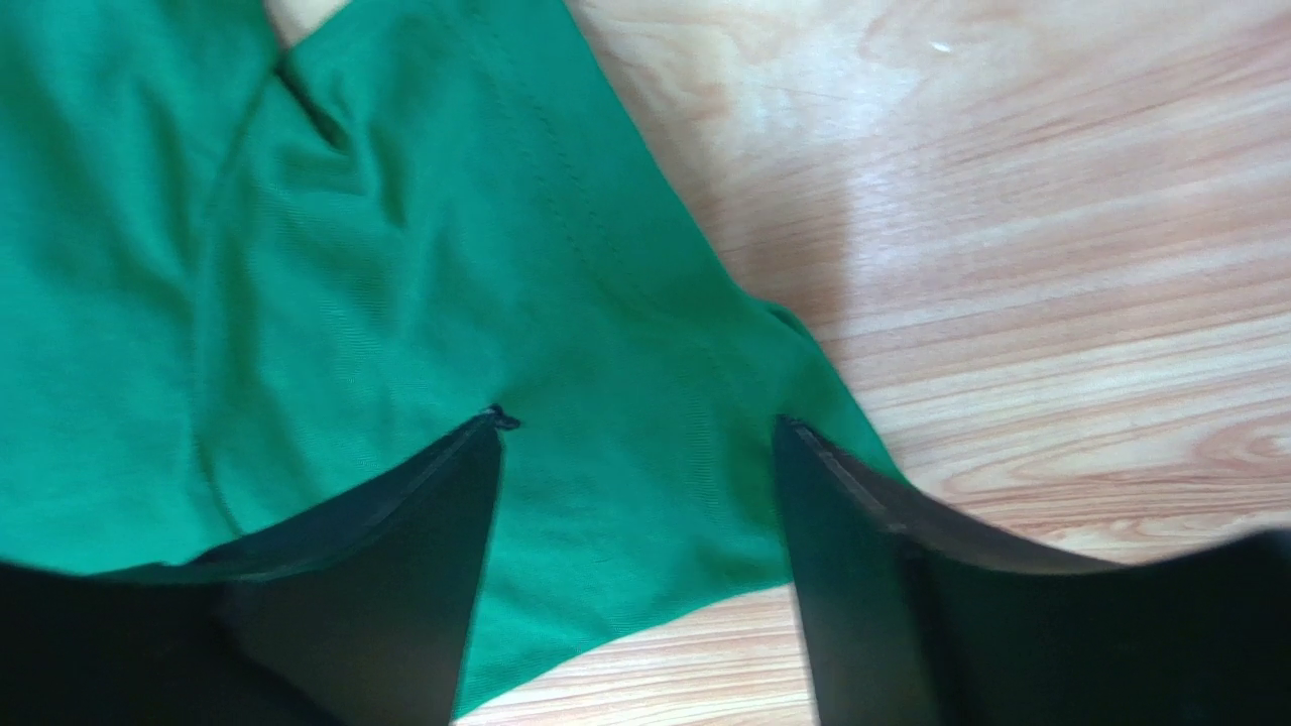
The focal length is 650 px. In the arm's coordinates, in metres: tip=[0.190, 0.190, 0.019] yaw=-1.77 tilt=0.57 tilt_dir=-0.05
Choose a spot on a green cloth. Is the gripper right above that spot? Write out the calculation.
Green cloth: at (351, 235)
Where the gripper would land: (637, 425)
Gap right in the image: about -0.064 m
Gap up in the image: about 0.045 m
Image right, in the arm's axes = (cos(yaw), sin(yaw)) = (cos(-1.77), sin(-1.77)) = (-0.198, -0.980)
Image up, in the arm's axes = (-sin(yaw), cos(yaw)) = (0.980, -0.198)
Move = gap right * image right + gap up * image up = -0.064 * (-0.198, -0.980) + 0.045 * (0.980, -0.198) = (0.057, 0.054) m
Goal = tip + move = (0.190, 0.190) + (0.057, 0.054) = (0.247, 0.244) m
Length of the move = sqrt(0.057^2 + 0.054^2) = 0.079 m
Lined up (within 0.02 m)? 0.079 >= 0.02, so no
